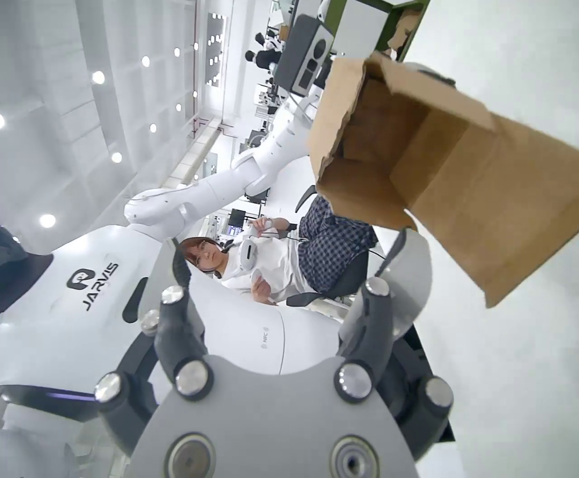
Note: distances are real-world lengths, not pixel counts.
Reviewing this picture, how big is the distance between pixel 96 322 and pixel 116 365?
0.062 metres

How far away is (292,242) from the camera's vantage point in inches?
39.30

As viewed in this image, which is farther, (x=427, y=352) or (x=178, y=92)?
(x=178, y=92)

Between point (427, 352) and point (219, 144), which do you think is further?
point (219, 144)

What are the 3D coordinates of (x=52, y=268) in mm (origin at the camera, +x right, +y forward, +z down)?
(-332, 292, 59)

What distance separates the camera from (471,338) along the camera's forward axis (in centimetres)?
25.4

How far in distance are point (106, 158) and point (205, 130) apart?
2986 millimetres

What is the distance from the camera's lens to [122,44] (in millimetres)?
3610

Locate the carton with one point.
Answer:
(453, 173)

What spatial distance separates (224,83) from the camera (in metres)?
5.887

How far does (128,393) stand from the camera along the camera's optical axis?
2.36 inches

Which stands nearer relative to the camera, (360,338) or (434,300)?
(360,338)

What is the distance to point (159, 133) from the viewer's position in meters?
5.068

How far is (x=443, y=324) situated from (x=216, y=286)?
0.396m

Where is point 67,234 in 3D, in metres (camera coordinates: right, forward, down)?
(-3.652, 3.493, 0.113)

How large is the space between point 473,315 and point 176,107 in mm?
6786

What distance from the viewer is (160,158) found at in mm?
5229

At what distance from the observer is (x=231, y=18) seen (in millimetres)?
4919
